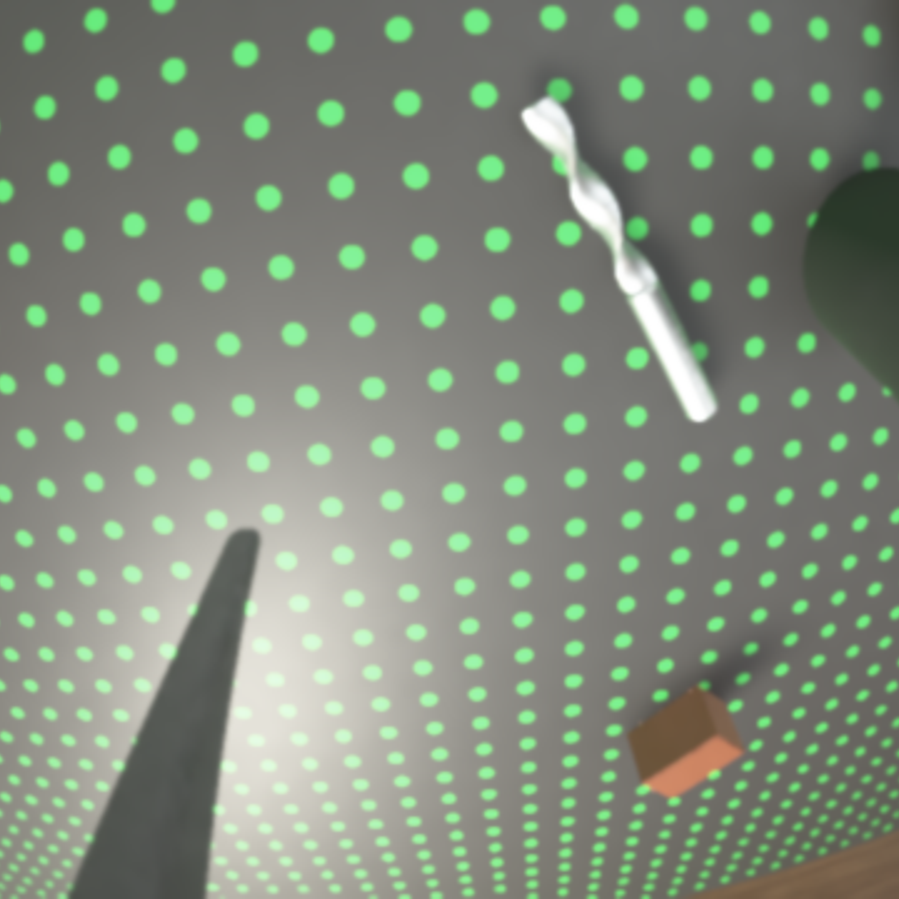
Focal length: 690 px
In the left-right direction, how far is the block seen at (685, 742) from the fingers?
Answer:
Right 0.060 m.
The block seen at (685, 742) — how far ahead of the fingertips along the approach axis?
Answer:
Approx. 0.041 m.
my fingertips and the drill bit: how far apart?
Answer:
Approx. 0.080 m.
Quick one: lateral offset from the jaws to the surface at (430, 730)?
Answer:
Left 0.030 m.
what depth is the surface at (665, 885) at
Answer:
Approx. 0.330 m.
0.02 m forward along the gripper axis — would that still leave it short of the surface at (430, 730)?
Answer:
Yes.
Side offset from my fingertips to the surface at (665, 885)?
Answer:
Right 0.100 m.
